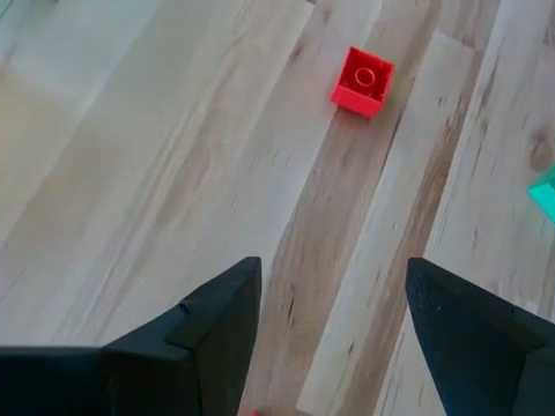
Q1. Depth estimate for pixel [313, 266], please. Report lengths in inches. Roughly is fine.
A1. 9

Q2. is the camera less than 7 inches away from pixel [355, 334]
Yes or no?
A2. No.

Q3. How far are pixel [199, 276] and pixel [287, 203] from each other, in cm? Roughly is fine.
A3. 7

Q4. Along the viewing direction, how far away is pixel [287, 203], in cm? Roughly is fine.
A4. 23

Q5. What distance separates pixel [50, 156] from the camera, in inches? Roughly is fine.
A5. 9

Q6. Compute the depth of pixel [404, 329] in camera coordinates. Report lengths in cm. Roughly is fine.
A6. 22

